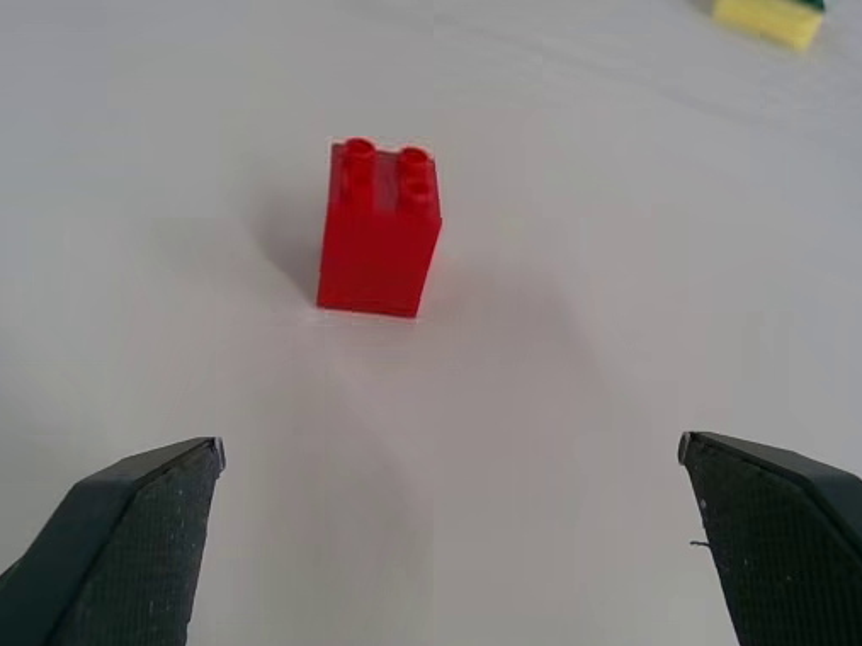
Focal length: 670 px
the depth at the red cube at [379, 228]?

18.4 centimetres.

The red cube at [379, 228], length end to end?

4.8 centimetres.

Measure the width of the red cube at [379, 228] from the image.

3.1 centimetres.

